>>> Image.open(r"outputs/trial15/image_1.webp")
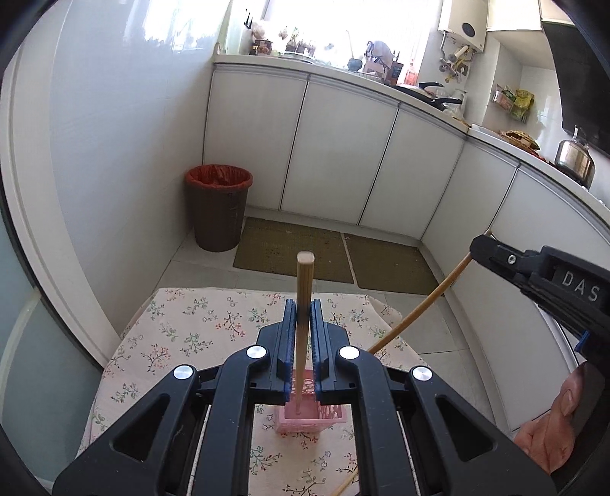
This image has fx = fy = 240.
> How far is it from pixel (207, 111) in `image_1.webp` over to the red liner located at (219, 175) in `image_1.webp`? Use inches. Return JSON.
{"value_in": 12}
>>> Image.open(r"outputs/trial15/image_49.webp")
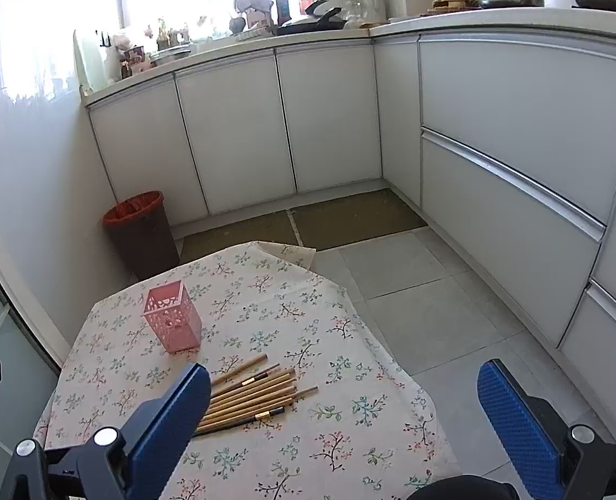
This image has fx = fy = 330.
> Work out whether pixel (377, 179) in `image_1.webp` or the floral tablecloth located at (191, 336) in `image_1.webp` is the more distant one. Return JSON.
{"value": "pixel (377, 179) in `image_1.webp`"}
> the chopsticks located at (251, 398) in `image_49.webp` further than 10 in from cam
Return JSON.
{"value": true}
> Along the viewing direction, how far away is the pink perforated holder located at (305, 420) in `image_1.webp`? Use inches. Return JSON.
{"value_in": 8}
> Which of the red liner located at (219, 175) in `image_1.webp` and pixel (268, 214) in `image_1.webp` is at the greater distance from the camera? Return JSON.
{"value": "pixel (268, 214) in `image_1.webp`"}
